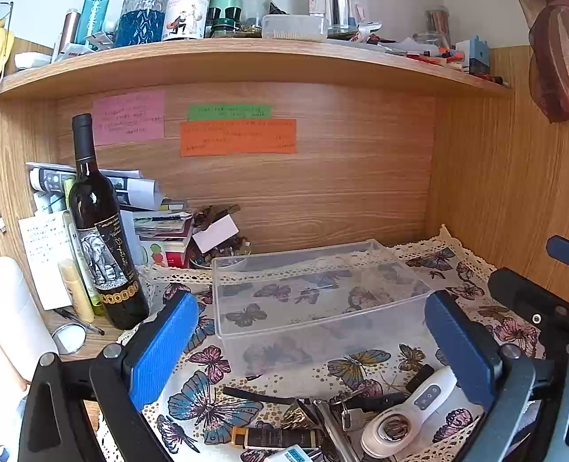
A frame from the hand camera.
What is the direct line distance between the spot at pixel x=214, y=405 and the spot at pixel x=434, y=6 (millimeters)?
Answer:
roughly 743 mm
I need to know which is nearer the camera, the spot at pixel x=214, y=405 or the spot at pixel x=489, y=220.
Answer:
The closer one is the spot at pixel x=214, y=405.
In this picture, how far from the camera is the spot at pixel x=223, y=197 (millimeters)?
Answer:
Estimated at 489 mm.
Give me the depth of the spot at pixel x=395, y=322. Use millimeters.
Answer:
It's roughly 298 mm from the lens.
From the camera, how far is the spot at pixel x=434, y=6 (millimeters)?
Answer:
Somewhere near 351 mm.
